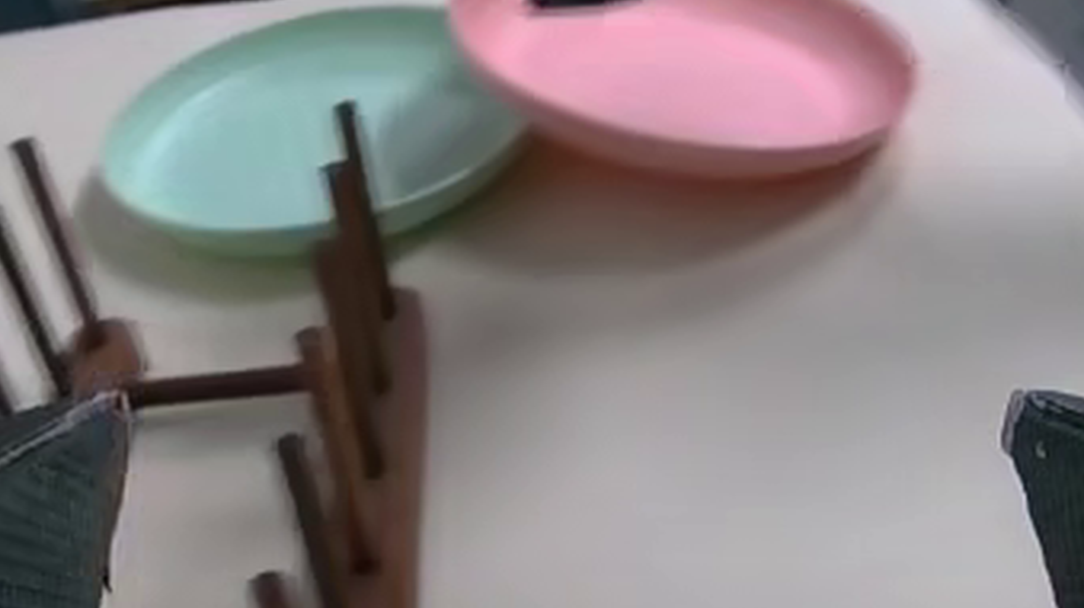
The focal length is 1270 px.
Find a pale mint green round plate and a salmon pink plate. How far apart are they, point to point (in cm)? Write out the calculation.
Pale mint green round plate: at (219, 152), depth ≈ 55.2 cm
Salmon pink plate: at (740, 72), depth ≈ 55.6 cm
Gap across the image ≈ 23.2 cm
Depth gap = 55.6 - 55.2 = 0.4 cm
Total distance = √(gap across the image² + depth gap²) = √(23.2² + 0.4²) = 23.2 cm
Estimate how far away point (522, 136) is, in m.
0.510
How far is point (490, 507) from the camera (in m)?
0.369
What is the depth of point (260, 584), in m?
0.277
